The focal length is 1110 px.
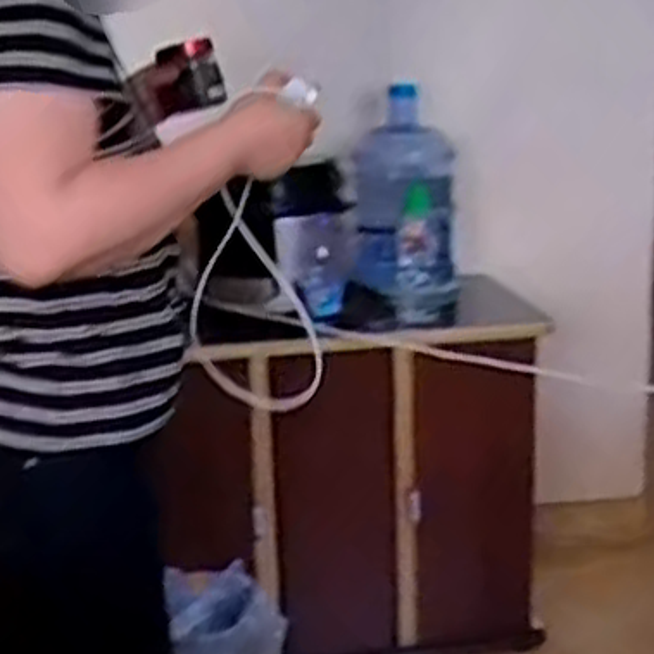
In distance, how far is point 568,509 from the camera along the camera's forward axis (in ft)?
8.03

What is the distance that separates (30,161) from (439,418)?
98.3 centimetres

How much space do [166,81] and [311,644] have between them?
41.02 inches

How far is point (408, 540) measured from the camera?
187.8cm

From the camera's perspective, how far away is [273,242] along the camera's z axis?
65.76 inches

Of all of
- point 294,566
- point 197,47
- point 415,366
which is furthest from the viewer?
point 294,566

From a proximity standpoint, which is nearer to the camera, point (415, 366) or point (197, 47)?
point (197, 47)

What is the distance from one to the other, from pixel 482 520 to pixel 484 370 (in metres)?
0.32

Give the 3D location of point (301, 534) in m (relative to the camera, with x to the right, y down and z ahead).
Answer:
(-0.043, 0.347, 1.850)

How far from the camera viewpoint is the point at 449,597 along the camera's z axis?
191.0 cm

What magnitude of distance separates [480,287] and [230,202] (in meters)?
0.90

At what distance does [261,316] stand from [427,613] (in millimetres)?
638

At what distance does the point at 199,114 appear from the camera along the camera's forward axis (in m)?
1.29

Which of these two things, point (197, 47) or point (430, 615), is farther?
point (430, 615)

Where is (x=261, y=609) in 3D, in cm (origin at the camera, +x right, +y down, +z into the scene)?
(-10.4, 45.0, 175.1)

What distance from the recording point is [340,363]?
173.2 cm

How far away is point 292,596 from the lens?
6.170ft

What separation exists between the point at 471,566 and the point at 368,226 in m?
0.60

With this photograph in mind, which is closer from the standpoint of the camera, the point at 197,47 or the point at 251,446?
the point at 197,47

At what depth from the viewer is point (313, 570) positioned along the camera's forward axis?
6.137ft

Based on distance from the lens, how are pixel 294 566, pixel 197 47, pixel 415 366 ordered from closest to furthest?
pixel 197 47 → pixel 415 366 → pixel 294 566

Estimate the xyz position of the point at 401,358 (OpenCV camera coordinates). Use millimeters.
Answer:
(113, 48, 1689)

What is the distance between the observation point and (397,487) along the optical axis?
1829 mm
